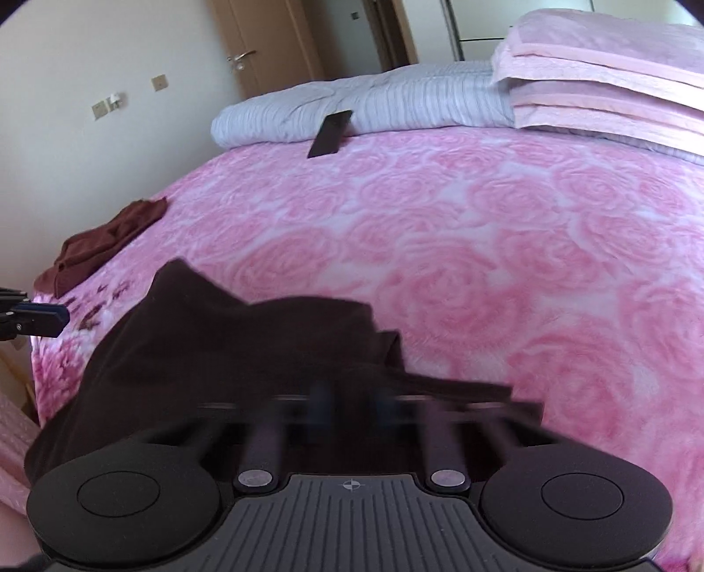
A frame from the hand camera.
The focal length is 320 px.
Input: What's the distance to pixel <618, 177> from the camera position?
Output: 30 centimetres
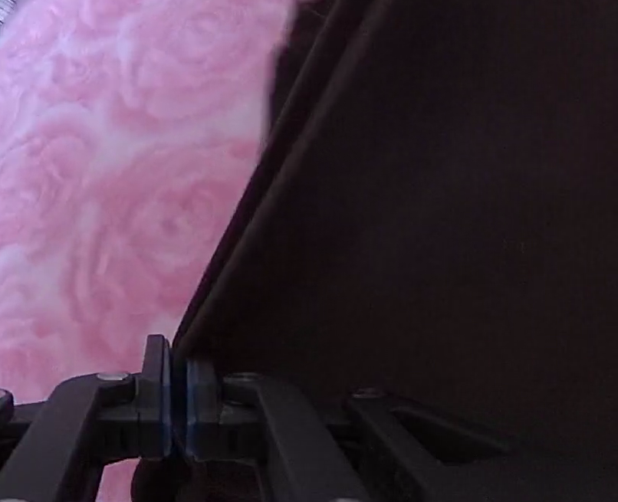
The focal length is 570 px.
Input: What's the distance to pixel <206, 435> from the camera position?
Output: 10 centimetres
